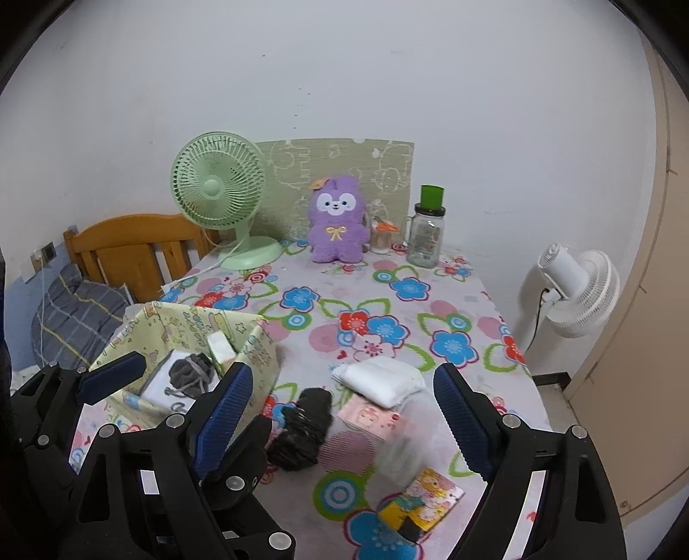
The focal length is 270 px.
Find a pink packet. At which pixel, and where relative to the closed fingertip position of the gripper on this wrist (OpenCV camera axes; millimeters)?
(370, 420), offset (31, 106, 148)

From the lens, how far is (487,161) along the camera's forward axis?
570 millimetres

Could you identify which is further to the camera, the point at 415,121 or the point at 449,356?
the point at 415,121

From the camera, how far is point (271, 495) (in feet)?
0.676

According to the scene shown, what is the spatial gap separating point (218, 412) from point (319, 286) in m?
0.462

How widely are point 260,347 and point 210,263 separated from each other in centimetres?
45.1

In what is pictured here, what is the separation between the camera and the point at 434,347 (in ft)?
1.270

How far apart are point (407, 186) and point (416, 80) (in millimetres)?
294

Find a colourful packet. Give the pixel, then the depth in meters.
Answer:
(422, 504), 0.178 meters

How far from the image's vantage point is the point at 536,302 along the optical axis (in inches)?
31.05

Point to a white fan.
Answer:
[577,284]

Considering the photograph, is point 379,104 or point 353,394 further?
point 379,104

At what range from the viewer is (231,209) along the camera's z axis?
0.489 metres

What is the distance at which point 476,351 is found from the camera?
0.375 m

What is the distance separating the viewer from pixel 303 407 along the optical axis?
10.48 inches

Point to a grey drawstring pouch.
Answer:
[190, 375]

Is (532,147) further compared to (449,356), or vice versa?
(532,147)

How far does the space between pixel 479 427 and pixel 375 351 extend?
314mm

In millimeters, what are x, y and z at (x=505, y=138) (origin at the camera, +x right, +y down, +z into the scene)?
(439, -423, 522)

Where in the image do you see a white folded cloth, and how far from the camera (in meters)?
[379, 379], 0.275 meters

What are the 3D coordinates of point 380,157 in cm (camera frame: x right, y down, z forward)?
(9.8, -35.0, 60.7)

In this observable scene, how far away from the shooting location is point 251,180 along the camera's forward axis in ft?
1.529
